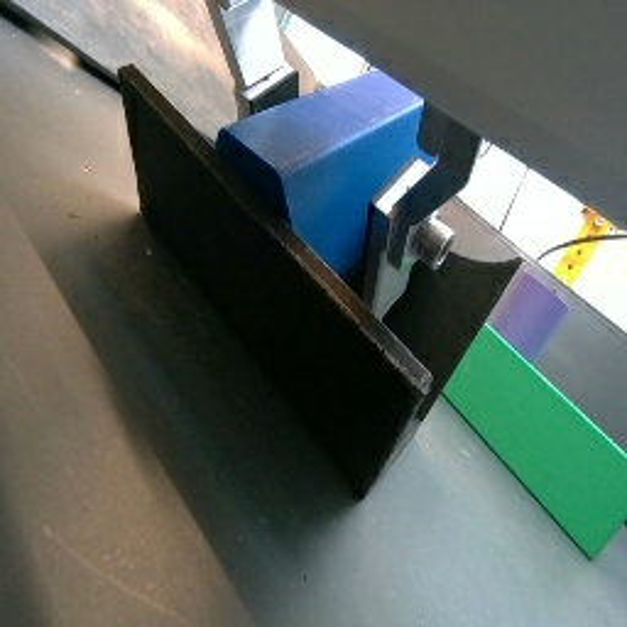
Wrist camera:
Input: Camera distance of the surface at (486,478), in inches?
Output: The depth is 8.2 in.
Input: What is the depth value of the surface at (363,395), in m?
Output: About 0.092 m.
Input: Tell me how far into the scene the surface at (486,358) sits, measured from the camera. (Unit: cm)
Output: 27.2 cm.
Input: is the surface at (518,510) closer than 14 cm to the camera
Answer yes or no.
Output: no
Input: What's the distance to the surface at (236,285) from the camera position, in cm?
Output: Maybe 11.7 cm.
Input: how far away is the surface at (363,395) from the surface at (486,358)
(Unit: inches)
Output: Estimated: 8.4 in.
